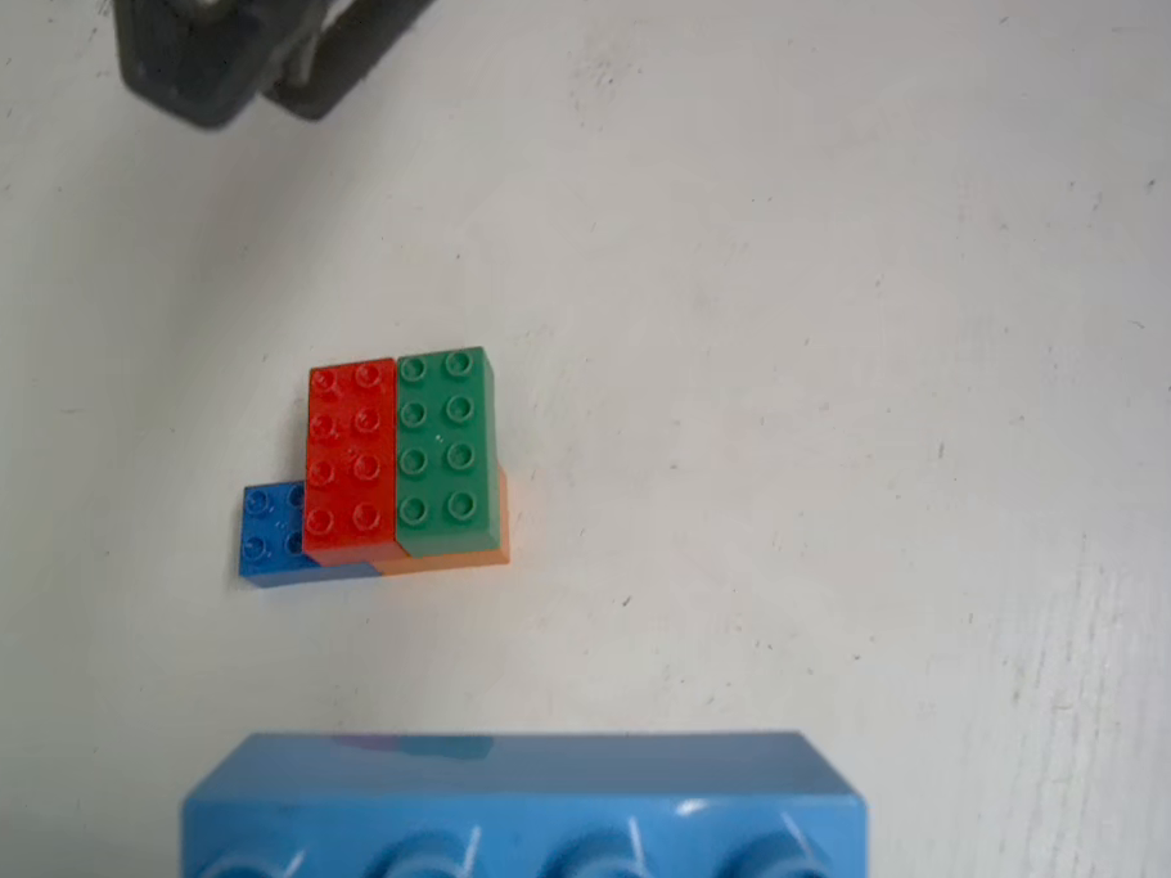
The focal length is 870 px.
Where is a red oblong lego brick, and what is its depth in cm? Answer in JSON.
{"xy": [354, 391], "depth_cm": 30.6}
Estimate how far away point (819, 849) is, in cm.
7.6
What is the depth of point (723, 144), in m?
0.363
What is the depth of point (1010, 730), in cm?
27.0
